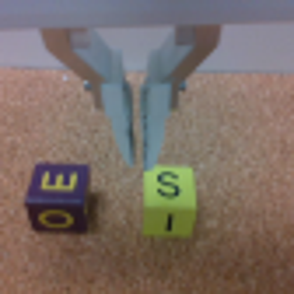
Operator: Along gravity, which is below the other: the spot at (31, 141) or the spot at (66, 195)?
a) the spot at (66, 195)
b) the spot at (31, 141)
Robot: b
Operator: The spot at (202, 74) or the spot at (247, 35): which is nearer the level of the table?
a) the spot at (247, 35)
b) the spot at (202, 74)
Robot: b
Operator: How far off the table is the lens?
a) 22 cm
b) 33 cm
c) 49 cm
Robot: a
